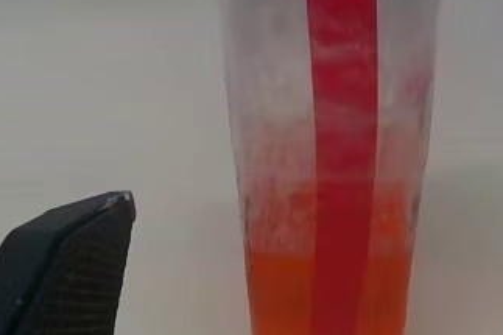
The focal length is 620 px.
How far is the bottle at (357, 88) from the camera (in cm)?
12.6
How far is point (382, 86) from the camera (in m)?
0.12
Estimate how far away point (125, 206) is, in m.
0.10
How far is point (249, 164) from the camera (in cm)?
13.2
